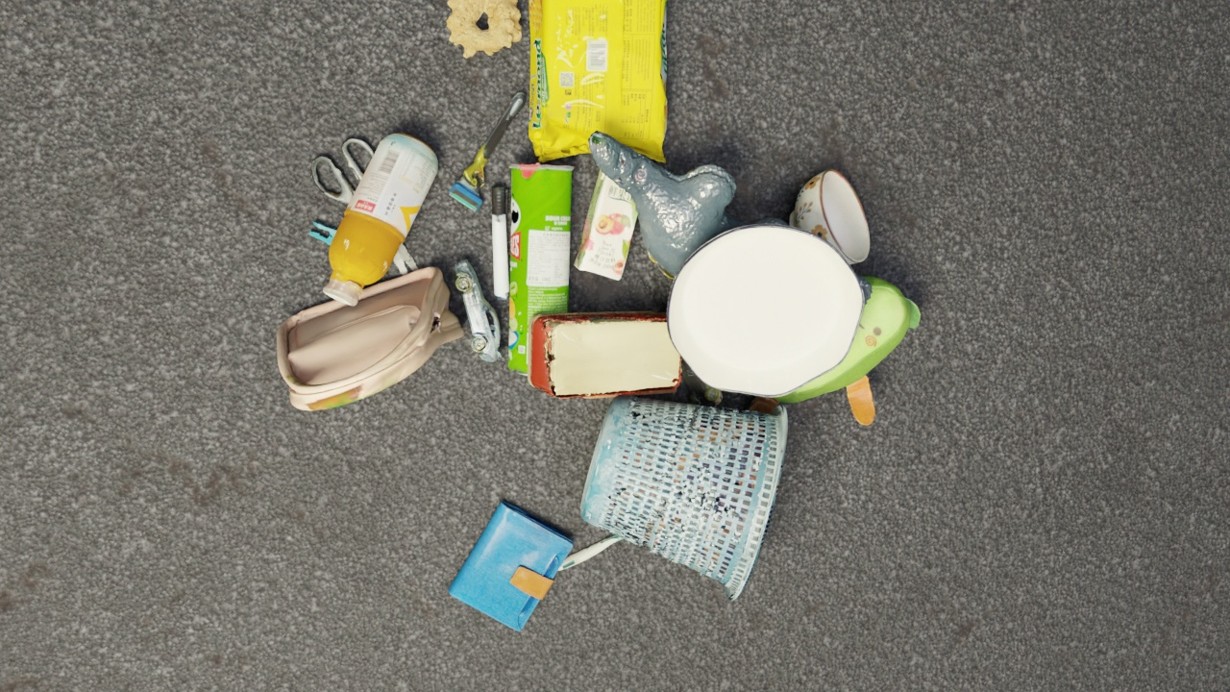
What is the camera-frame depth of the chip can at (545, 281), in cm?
99.8
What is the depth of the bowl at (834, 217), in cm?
103.5
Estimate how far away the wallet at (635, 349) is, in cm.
105.4
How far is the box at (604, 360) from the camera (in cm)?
97.3
